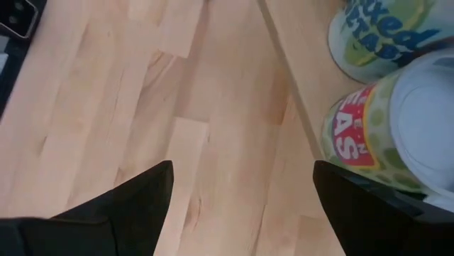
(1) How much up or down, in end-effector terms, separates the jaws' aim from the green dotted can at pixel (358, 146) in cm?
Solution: 0.7 centimetres up
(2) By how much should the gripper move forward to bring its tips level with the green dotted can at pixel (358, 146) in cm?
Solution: about 1.1 centimetres
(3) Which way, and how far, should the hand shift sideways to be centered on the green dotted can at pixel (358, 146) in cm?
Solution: 5.8 centimetres to the right
